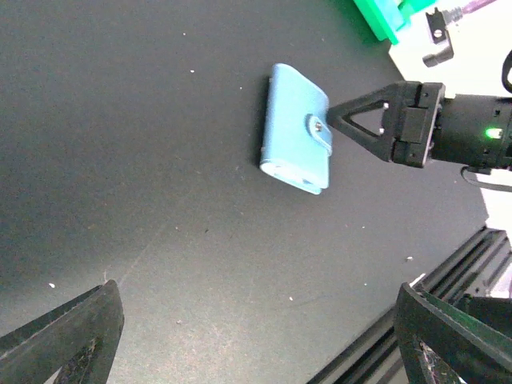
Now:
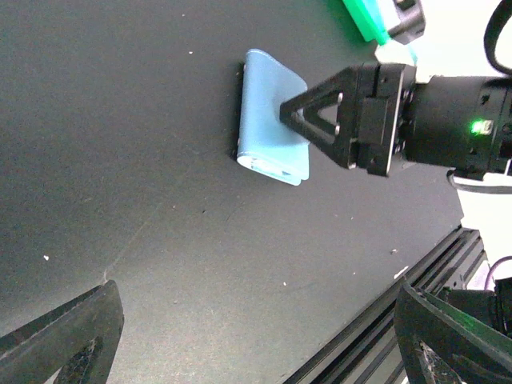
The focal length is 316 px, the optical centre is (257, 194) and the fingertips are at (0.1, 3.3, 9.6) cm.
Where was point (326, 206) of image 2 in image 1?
[342, 216]
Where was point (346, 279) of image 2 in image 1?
[356, 291]
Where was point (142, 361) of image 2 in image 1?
[146, 380]
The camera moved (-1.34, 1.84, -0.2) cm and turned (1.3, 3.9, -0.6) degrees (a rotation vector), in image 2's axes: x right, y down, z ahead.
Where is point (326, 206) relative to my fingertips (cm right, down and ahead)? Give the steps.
Same point in image 1: (342, 216)
Lens distortion: small
Corrected for the turn = (342, 216) rotated by (-1.3, -3.9, 0.6) degrees = (319, 224)
Shift in y = 224 - 206 = 18 px
Pixels from centre = 224 - 194 = 30 px
Depth = (focal length * move down - pixels from centre * move ahead) / shift = (316 * 1.84 - 30 * (-0.2)) / 18 = (581.44 - (-6)) / 18 = 587.44 / 18 = 32.6 cm
Right of the camera = (x - centre x) * depth / focal length = (326 - 257) * 32.6 / 316 = 7.1 cm
Down from the camera = (y - centre y) * depth / focal length = (206 - 194) * 32.6 / 316 = 1.2 cm
From the fingertips = (right, down, depth) - fingertips = (7.1, 1.2, 32.6) - (0.1, 3.3, 9.6) = (7.0, -2.1, 23.0) cm
If I closed now, would that point be between the fingertips? no
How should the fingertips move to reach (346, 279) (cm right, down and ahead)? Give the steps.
Same point in image 1: (356, 291)
Lens distortion: small
Corrected for the turn = (356, 291) rotated by (-1.3, -3.9, 0.6) degrees = (332, 298)
Shift in y = 298 - 279 = 19 px
Pixels from centre = 298 - 194 = 104 px
Depth = (focal length * move down - pixels from centre * move ahead) / shift = (316 * 1.84 - 104 * (-0.2)) / 19 = (581.44 - (-20.8)) / 19 = 602.24 / 19 = 31.7 cm
Right of the camera = (x - centre x) * depth / focal length = (346 - 257) * 31.7 / 316 = 8.9 cm
Down from the camera = (y - centre y) * depth / focal length = (279 - 194) * 31.7 / 316 = 8.5 cm
From the fingertips = (right, down, depth) - fingertips = (8.9, 8.5, 31.7) - (0.1, 3.3, 9.6) = (8.8, 5.2, 22.1) cm
If I closed now, would that point be between the fingertips? no
